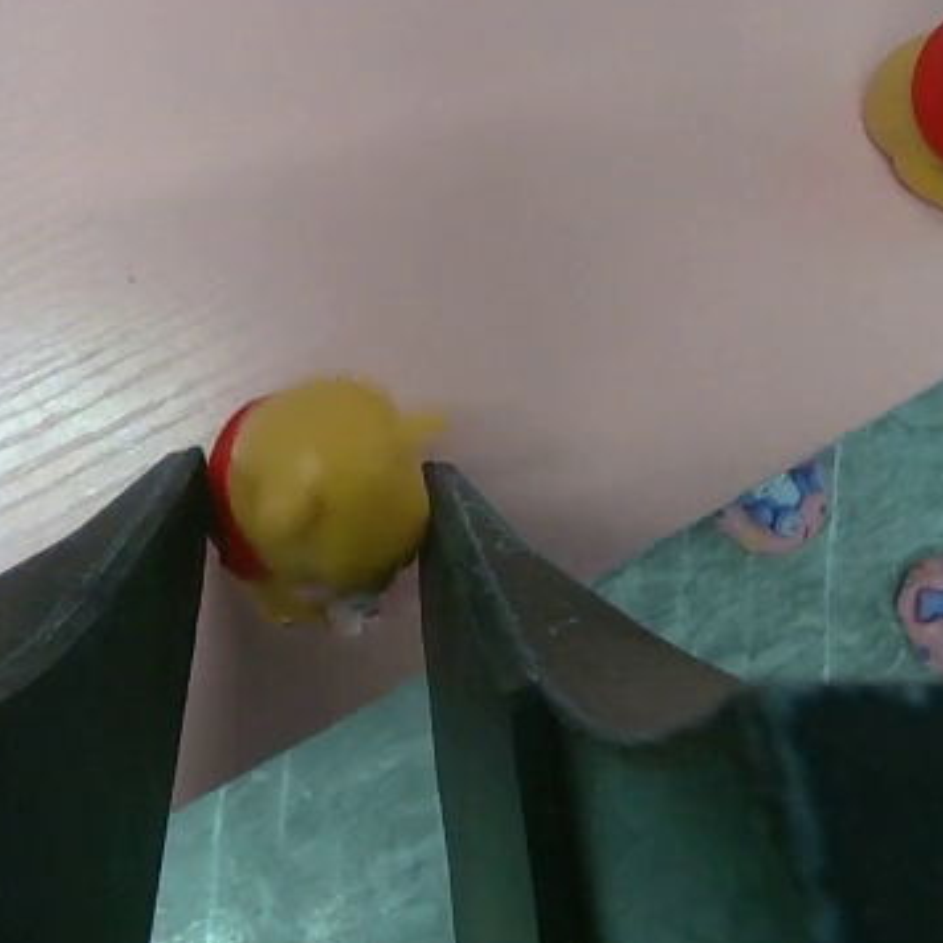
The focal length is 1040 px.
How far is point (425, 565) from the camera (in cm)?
13.2
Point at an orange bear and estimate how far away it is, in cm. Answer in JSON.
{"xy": [311, 509], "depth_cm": 12.7}
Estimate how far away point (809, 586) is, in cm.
51.6
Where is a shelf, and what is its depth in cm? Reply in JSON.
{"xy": [43, 109], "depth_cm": 16.8}
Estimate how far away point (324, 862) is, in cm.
48.1
